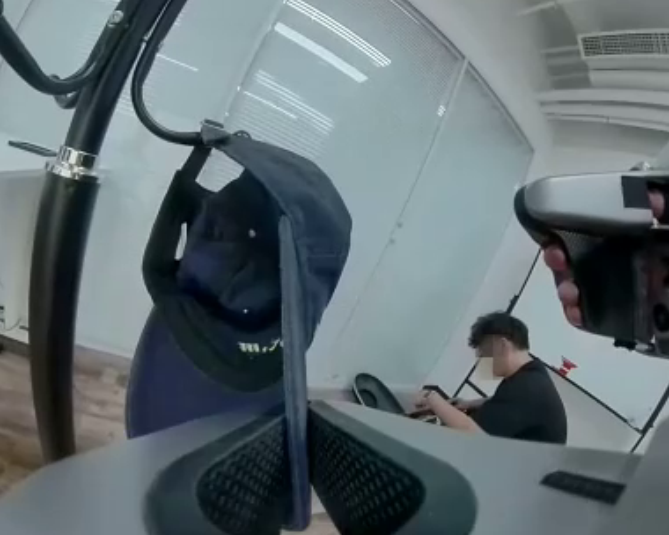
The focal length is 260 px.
Please give distance of pixel (335, 437) from pixel (340, 27). Measure in inches.
Answer: The distance is about 62 inches.
Checking: how far is pixel (532, 226) from pixel (335, 456), in inches?
Answer: About 6 inches, straight-line.
For this image, determine the depth of pixel (532, 226). Measure in inches.
Answer: Somewhere near 6 inches.
Need depth of pixel (335, 456) from the camera. Measure in inches.
Answer: 3 inches, roughly.
